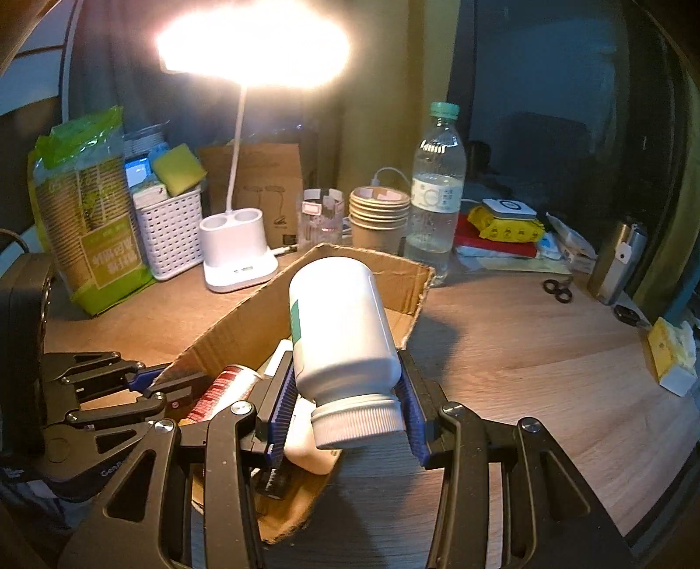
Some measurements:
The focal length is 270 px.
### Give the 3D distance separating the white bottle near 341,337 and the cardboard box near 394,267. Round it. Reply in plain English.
The distance is about 20cm.

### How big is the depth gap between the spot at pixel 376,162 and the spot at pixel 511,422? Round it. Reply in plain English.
Roughly 24cm.

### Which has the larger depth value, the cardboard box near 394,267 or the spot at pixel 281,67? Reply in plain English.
The cardboard box near 394,267 is further away.

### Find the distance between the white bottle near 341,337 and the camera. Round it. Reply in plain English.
Depth: 9cm.

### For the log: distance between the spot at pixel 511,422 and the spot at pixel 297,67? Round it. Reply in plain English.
Straight line: 37cm.

